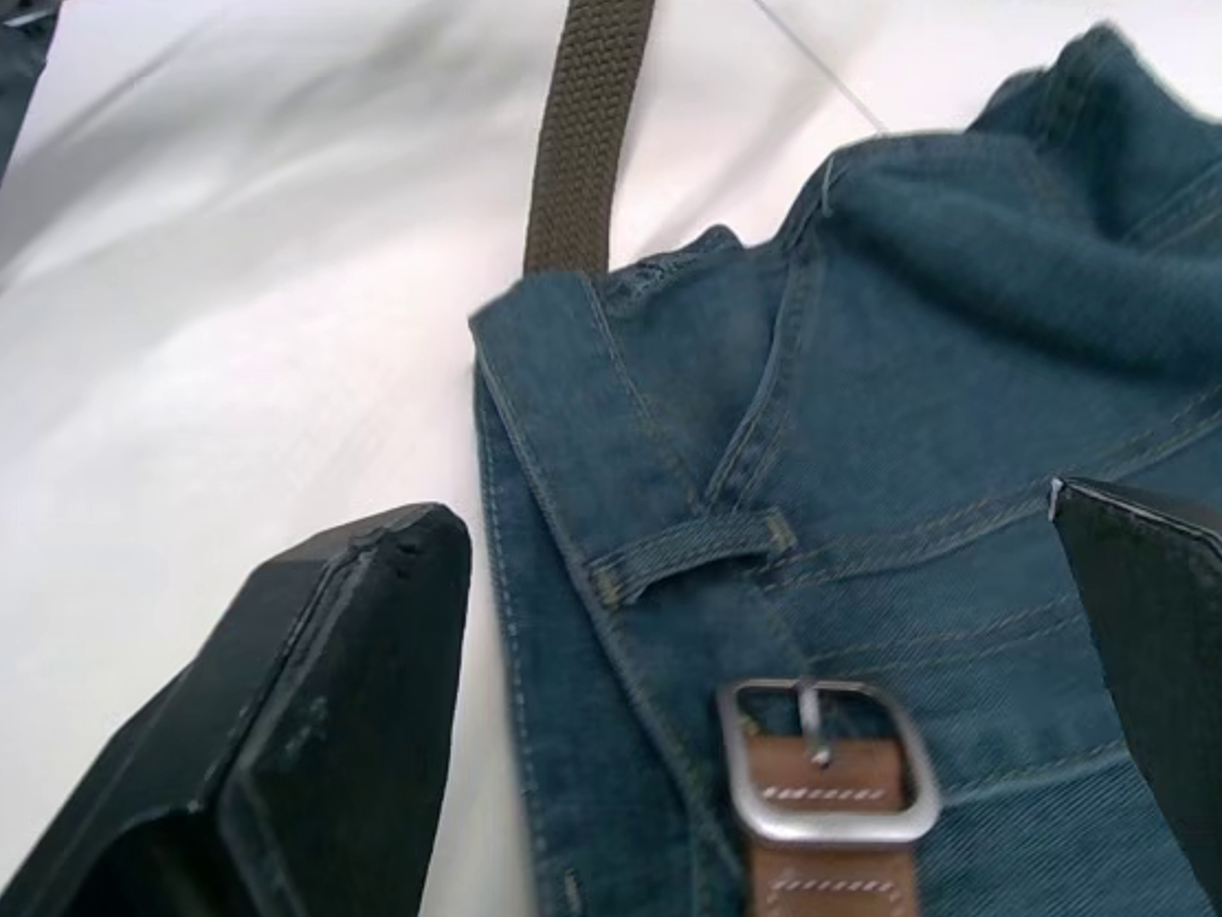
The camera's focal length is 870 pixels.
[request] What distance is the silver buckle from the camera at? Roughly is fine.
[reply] 6 inches
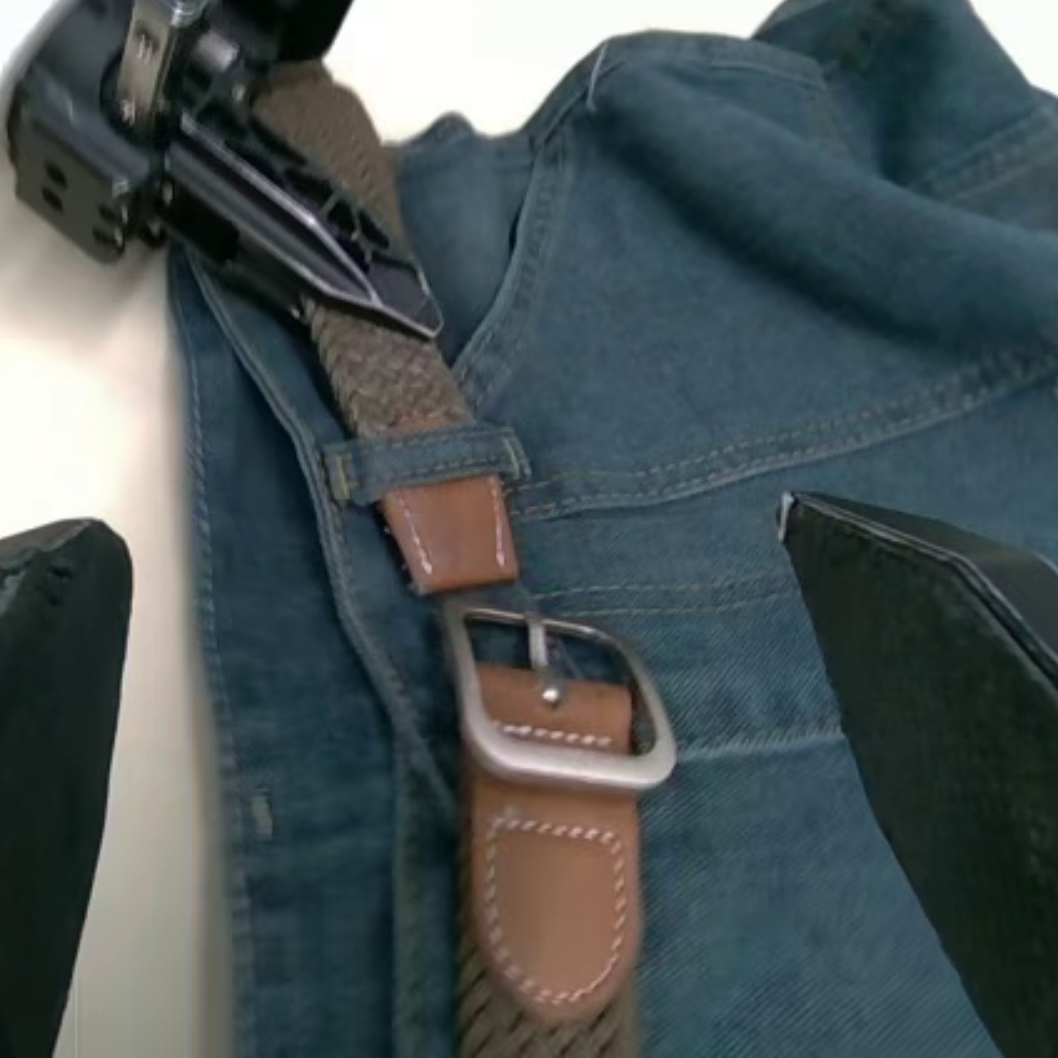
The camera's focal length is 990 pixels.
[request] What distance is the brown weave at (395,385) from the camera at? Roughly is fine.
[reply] 9 inches
